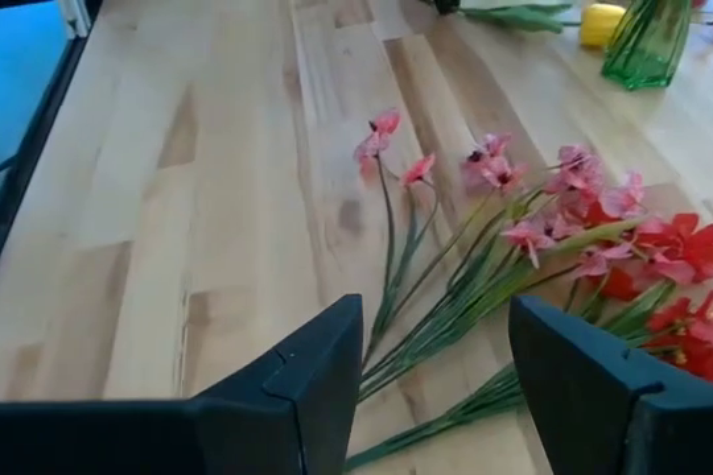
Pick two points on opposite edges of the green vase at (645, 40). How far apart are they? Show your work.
Physical span: about 5.5 cm
Edges: (615, 32), (682, 51)
Apparent span = sqrt((682 - 615)^2 + (51 - 32)^2) = 70 px
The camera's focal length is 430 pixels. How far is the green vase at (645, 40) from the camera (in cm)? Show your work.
Distance from the camera = focal length * physical span / apparent span = 430 * 5.5 / 70 = 33.8 cm
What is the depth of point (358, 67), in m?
0.41
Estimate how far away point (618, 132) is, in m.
0.34
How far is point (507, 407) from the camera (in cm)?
22.5
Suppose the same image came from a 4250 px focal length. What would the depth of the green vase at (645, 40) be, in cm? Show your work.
Distance from the camera = focal length * physical span / apparent span = 4250 * 5.5 / 70 = 333.9 cm
